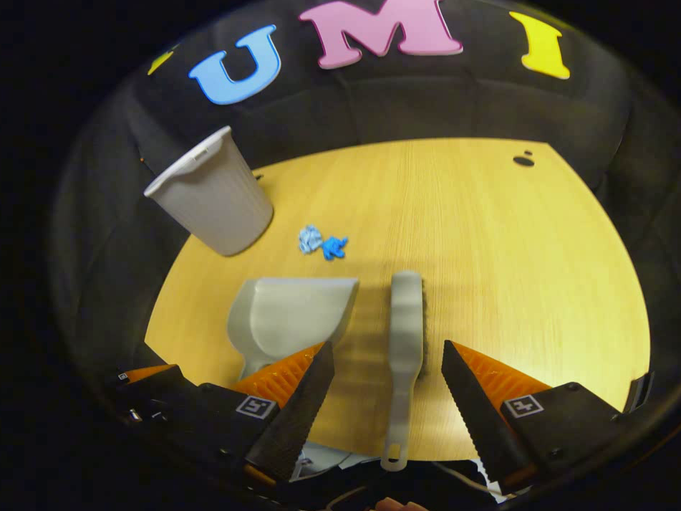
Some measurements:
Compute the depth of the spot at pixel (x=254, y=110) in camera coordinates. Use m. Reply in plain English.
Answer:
It's roughly 0.568 meters from the lens.
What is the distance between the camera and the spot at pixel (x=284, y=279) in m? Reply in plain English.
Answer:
It's roughly 0.368 meters from the lens.
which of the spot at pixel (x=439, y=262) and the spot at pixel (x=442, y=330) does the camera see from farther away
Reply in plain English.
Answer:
It's the spot at pixel (x=439, y=262).
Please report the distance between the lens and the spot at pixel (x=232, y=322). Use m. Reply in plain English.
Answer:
It's about 0.308 meters away.
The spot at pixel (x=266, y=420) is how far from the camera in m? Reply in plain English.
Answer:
It's roughly 0.061 meters from the lens.
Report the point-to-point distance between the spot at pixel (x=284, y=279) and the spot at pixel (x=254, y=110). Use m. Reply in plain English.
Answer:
Close to 0.641 meters.
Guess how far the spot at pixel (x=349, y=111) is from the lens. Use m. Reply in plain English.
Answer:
Somewhere near 0.547 meters.
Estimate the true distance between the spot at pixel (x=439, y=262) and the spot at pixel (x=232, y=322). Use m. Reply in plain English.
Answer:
0.322 meters or so.
